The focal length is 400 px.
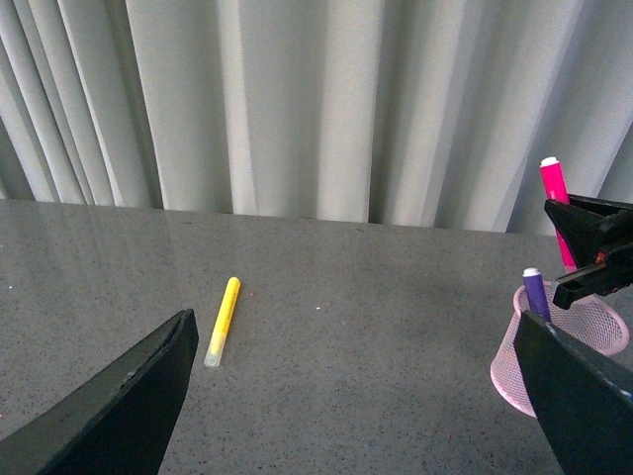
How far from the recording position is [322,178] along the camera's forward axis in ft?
2.120

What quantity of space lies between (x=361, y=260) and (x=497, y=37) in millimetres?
361

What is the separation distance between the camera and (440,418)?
0.361 metres

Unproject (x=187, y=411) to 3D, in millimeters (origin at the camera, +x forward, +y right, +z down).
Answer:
(355, -117, 152)

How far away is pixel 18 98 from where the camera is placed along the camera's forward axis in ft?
1.910

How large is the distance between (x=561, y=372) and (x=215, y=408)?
1.100 ft

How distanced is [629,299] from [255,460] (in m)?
0.520

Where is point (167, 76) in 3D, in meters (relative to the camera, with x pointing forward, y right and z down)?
(0.554, -0.210, -0.235)

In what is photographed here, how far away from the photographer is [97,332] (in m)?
0.433

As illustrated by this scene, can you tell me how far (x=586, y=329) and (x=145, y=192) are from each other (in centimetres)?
67.3

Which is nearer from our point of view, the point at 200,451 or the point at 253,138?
the point at 200,451

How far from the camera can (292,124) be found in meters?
0.607

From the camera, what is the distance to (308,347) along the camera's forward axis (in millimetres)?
427

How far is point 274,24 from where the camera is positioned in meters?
0.519

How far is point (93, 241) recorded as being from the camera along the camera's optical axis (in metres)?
0.590

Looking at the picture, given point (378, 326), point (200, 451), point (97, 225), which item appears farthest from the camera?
point (97, 225)

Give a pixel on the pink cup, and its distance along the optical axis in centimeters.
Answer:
(594, 332), 35.5 centimeters

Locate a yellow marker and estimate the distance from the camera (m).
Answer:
(224, 320), 0.443 m

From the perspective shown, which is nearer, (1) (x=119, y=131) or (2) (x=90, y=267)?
(2) (x=90, y=267)
